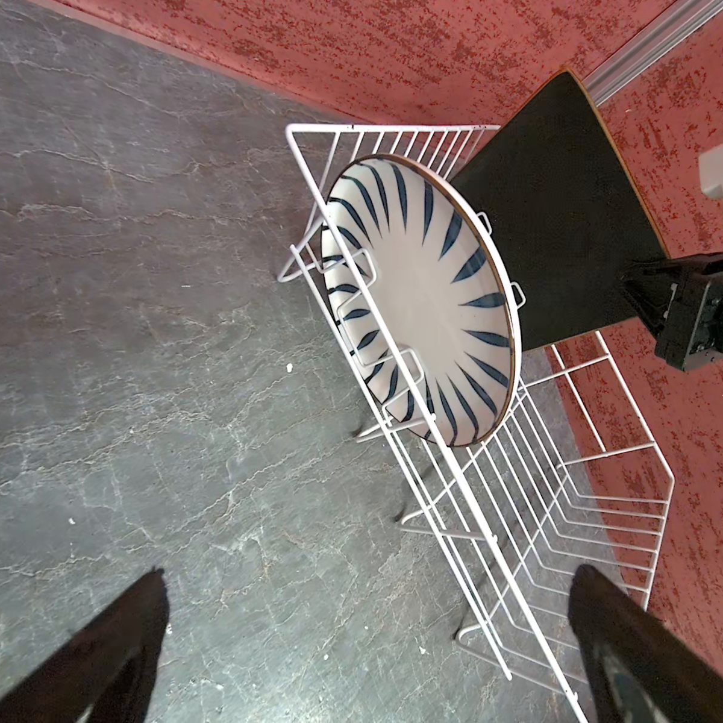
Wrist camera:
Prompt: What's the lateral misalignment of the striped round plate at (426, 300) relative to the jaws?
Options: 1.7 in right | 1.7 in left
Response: 1.7 in right

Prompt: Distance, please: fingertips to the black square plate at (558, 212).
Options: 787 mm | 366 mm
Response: 366 mm

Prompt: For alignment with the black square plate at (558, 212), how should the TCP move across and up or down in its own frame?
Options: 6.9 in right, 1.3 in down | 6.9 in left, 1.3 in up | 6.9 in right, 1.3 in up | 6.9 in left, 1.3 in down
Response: 6.9 in right, 1.3 in up

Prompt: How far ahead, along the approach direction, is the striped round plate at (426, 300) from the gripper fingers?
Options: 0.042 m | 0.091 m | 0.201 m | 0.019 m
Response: 0.201 m

